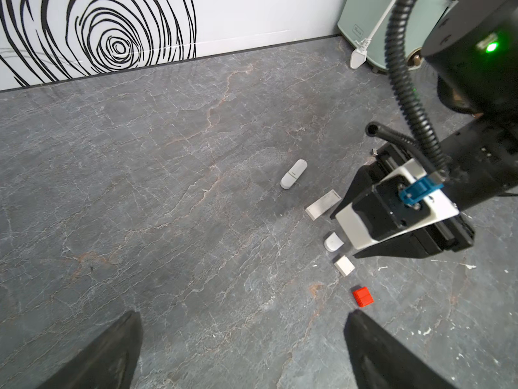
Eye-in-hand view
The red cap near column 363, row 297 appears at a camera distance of 25.0 cm.
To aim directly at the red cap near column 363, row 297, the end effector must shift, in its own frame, down.
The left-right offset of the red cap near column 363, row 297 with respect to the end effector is 13.9 cm right.
